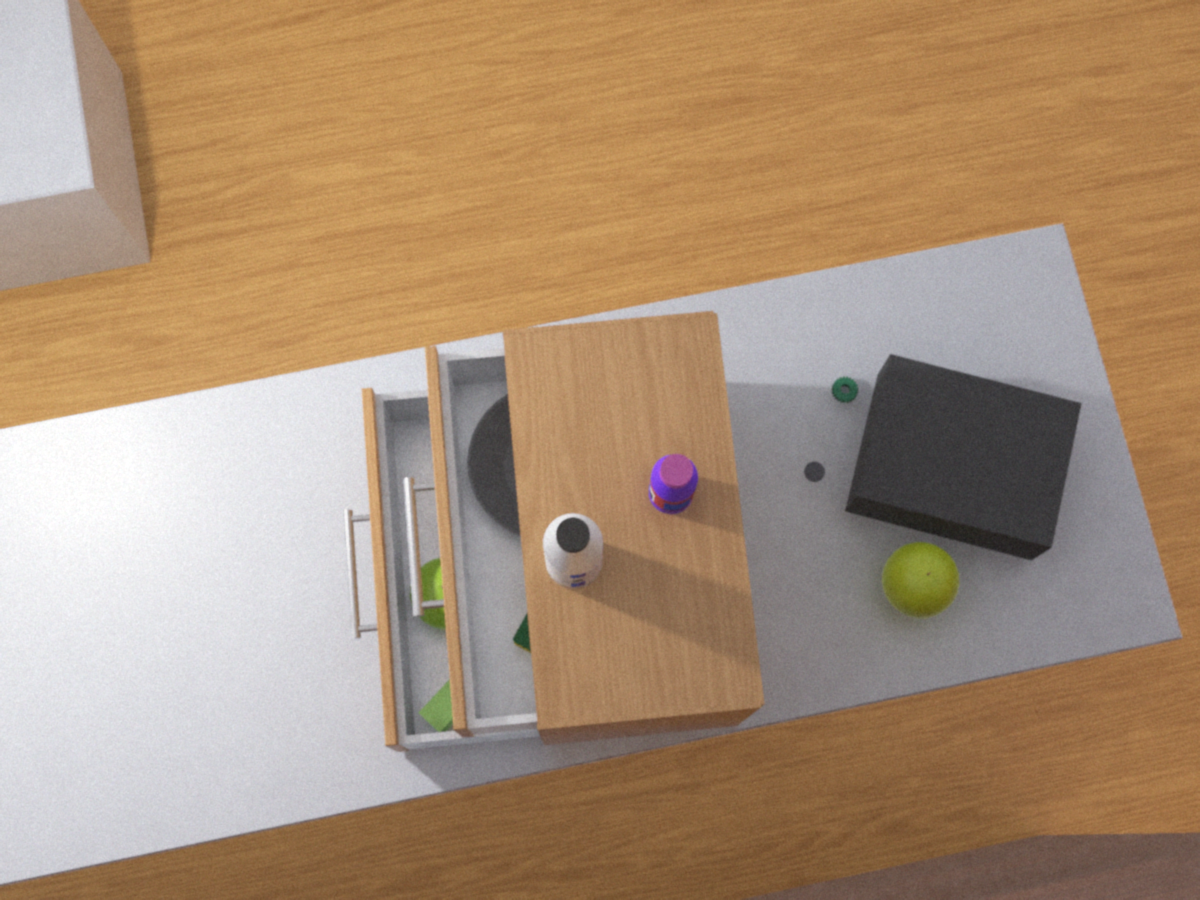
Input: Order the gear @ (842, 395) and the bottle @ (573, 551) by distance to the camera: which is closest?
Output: The bottle.
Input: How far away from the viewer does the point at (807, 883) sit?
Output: About 2.6m.
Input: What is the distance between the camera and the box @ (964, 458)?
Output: It's about 1.8m away.
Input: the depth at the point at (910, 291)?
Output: I'd estimate 1.9m.
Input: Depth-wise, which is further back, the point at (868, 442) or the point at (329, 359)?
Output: Farther: the point at (329, 359)
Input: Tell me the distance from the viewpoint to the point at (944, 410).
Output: Estimated at 1.8m.
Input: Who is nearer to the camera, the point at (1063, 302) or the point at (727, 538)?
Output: The point at (727, 538) is closest.
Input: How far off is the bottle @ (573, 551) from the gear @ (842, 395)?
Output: Estimated: 0.6m.
